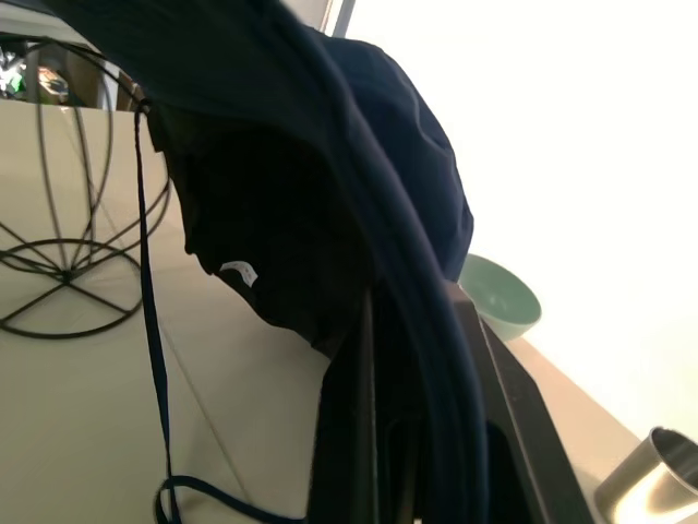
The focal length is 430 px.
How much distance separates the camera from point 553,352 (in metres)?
0.595

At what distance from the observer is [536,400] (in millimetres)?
66

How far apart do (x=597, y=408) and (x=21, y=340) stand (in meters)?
0.610

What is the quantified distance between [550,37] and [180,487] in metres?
0.669

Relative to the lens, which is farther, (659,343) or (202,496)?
(659,343)

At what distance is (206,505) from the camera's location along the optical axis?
0.889ft

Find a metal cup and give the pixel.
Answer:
(644, 480)

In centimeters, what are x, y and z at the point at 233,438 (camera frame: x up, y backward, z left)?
(-13.0, -31.6, 8.1)

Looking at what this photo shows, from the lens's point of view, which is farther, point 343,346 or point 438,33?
point 438,33

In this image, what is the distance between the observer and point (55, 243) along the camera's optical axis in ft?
1.372

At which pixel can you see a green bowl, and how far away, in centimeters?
[501, 296], 59.0 centimeters

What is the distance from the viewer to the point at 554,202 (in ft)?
1.923

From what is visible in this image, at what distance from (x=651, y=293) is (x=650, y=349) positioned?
69 mm

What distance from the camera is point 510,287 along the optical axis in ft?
1.926

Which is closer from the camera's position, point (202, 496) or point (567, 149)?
point (202, 496)

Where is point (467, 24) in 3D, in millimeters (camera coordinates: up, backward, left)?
(379, -680, -198)

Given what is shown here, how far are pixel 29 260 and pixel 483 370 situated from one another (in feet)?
1.473

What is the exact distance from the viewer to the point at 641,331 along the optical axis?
1.695 ft

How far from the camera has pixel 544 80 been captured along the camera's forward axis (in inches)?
23.29
